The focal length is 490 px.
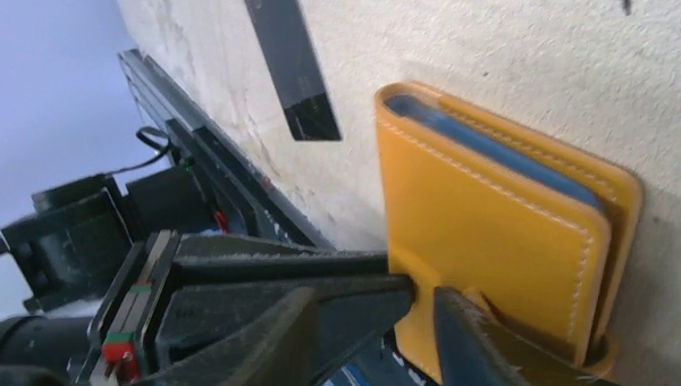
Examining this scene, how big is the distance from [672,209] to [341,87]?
0.118 m

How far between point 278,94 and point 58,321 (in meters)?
0.127

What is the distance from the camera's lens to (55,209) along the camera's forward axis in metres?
0.362

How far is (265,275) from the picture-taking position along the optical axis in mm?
172

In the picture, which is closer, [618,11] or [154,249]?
[618,11]

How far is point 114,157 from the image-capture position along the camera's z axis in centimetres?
68.3

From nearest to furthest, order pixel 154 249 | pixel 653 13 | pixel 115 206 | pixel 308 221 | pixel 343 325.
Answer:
pixel 653 13 → pixel 343 325 → pixel 154 249 → pixel 308 221 → pixel 115 206

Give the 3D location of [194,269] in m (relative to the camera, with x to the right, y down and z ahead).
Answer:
(-0.050, 0.027, 0.174)

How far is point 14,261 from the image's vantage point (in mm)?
351

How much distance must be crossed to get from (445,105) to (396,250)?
2.08 inches

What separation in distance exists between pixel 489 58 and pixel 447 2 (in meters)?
0.017

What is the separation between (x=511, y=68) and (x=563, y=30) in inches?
0.64

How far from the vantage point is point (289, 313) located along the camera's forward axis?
0.117 metres

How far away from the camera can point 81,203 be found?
1.203ft

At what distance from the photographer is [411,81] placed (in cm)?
14.2

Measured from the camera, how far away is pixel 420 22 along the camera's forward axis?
128 millimetres

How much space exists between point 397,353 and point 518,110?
0.155 meters

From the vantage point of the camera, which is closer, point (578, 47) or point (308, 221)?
point (578, 47)

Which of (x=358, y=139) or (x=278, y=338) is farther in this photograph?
(x=358, y=139)

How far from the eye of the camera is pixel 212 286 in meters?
0.164

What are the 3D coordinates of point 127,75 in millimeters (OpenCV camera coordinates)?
(-251, -139, 610)

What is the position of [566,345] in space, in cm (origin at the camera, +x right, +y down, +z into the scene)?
(5.1, 3.5, 10.6)

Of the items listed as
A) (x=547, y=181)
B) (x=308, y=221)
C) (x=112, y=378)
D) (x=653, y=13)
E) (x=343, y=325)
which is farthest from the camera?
(x=308, y=221)
